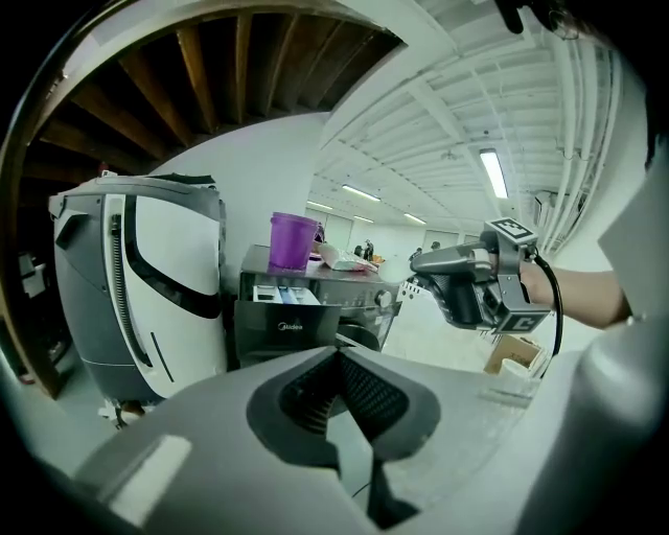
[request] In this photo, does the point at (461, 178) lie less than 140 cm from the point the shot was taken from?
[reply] no
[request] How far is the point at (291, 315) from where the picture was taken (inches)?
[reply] It's about 10.9 in away.
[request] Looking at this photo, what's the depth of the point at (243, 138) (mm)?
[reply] Roughly 1169 mm from the viewpoint.
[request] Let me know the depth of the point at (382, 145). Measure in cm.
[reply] Approximately 200.9 cm.
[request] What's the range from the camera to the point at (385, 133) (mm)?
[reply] The camera is 1702 mm from the point at (385, 133).
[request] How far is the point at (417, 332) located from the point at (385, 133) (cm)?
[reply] Estimated: 331.6 cm.
